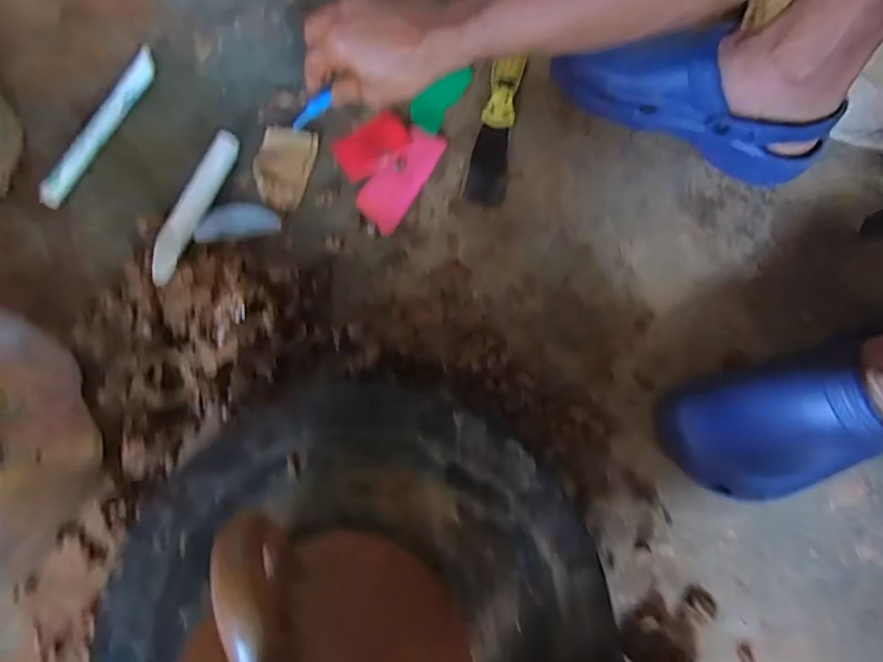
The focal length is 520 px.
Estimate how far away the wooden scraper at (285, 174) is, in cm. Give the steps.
Edge pixels: (304, 130), (276, 210)
Physical size: about 8.4 cm
Size in the image = sqrt((304 - 276)^2 + (210 - 130)^2) = 85 px
Distance from the camera = focal length * physical size / size in the image = 520 * 8.4 / 85 = 51.4 cm
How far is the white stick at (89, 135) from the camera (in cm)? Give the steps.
Edge pixels: (152, 57), (43, 204)
Physical size: about 18.1 cm
Size in the image = sqrt((152 - 43)^2 + (204 - 57)^2) = 183 px
Distance from the camera = focal length * physical size / size in the image = 520 * 18.1 / 183 = 51.4 cm
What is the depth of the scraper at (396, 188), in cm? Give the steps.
Edge pixels: (440, 134), (374, 226)
Physical size: about 11.1 cm
Size in the image = sqrt((440 - 374)^2 + (226 - 134)^2) = 113 px
Distance from the camera = focal length * physical size / size in the image = 520 * 11.1 / 113 = 51.1 cm
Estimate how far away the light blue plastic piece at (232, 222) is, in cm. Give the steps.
Edge pixels: (194, 231), (282, 221)
Physical size: about 8.3 cm
Size in the image = sqrt((282 - 194)^2 + (231 - 221)^2) = 89 px
Distance from the camera = focal length * physical size / size in the image = 520 * 8.3 / 89 = 48.5 cm
